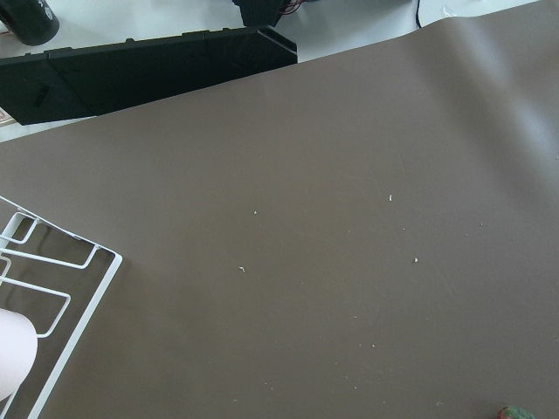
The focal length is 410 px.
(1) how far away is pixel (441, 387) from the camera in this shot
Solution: 37.2 centimeters
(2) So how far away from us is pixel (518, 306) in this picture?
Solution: 39.3 centimeters
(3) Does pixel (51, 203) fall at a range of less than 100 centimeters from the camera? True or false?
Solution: True
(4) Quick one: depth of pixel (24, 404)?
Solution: 38.2 centimeters
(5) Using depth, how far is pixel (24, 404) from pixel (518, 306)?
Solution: 48.3 centimeters
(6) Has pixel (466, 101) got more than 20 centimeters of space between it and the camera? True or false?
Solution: True
